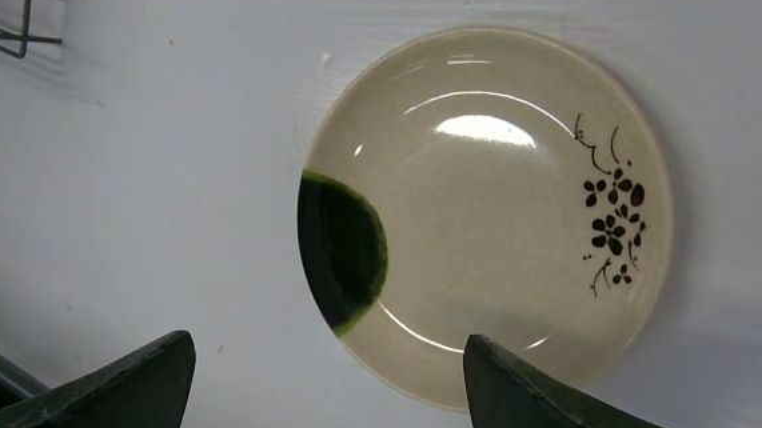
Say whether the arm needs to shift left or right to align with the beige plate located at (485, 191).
right
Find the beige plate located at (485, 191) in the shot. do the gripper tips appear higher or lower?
lower
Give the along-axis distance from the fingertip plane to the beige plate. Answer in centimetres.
8.3
